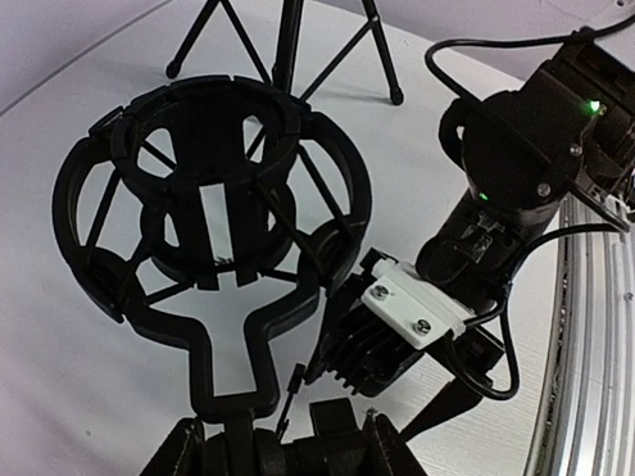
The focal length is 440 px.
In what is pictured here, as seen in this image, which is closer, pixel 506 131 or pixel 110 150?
pixel 110 150

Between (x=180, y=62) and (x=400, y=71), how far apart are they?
0.331 metres

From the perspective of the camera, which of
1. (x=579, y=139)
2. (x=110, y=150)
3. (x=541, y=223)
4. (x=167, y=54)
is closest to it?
(x=110, y=150)

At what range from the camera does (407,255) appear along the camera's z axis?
427 mm

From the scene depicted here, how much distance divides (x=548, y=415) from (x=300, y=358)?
23.6 cm

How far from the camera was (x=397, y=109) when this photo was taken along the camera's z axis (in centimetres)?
57.0

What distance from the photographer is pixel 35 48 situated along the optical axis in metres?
0.487

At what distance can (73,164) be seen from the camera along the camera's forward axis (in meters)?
0.125

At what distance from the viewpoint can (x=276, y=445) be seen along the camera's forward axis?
0.081 m

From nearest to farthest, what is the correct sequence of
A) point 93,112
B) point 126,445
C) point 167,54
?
point 126,445 < point 93,112 < point 167,54

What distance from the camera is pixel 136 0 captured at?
642 mm

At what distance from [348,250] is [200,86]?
7.2cm

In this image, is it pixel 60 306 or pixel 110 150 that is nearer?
pixel 110 150

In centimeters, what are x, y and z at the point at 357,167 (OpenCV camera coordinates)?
(1.3, -2.2, 13.6)

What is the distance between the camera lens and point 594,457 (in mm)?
313

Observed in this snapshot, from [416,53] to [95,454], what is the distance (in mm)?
709

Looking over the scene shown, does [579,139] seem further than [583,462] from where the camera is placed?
No

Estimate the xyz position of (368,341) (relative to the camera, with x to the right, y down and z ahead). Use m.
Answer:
(0.022, 0.043, 0.179)

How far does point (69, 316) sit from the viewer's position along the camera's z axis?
0.331 meters

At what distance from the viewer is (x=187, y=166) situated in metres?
0.141

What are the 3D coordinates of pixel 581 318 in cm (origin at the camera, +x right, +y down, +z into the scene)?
(28.0, 8.8, 40.2)

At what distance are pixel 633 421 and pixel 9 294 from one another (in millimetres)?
611

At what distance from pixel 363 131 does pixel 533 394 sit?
1.167ft
